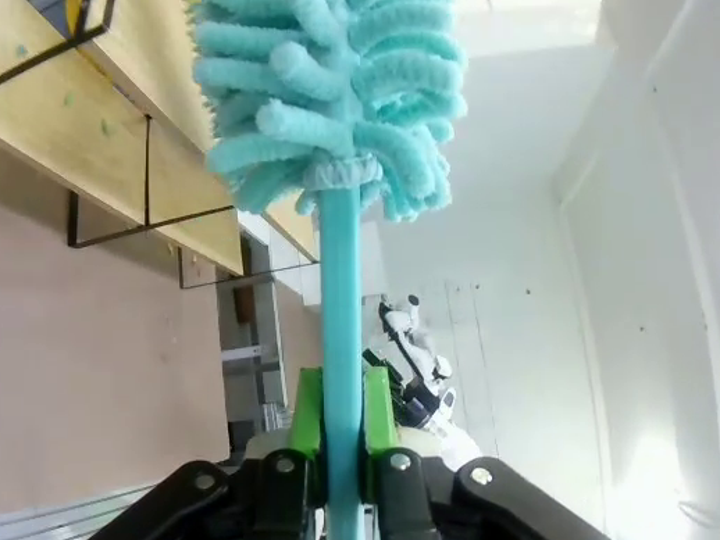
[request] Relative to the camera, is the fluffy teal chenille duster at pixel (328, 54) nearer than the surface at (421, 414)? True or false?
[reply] True.
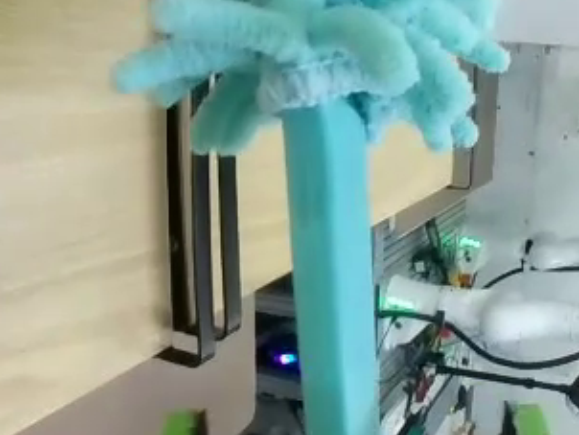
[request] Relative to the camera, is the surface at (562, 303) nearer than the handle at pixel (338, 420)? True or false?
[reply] False.
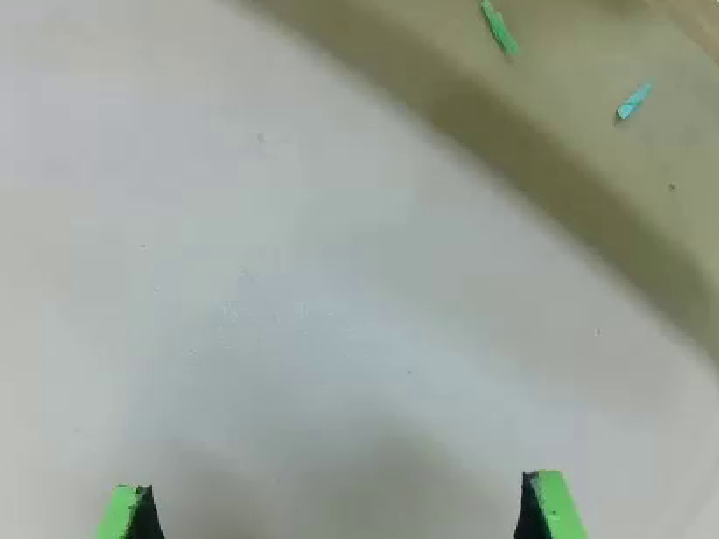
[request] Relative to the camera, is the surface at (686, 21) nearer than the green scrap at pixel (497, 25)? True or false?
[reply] True.
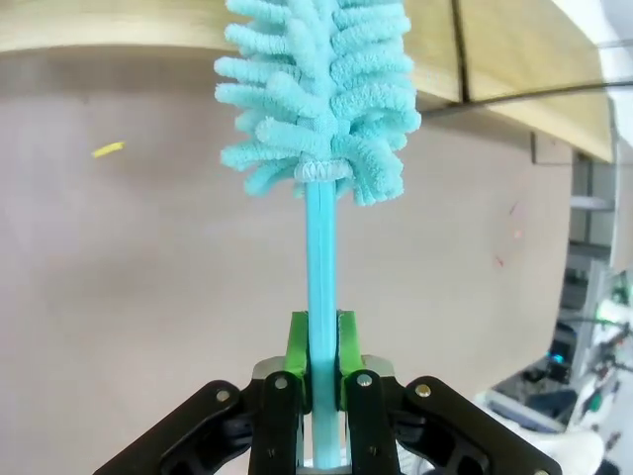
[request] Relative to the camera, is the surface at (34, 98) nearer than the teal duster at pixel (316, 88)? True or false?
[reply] False.
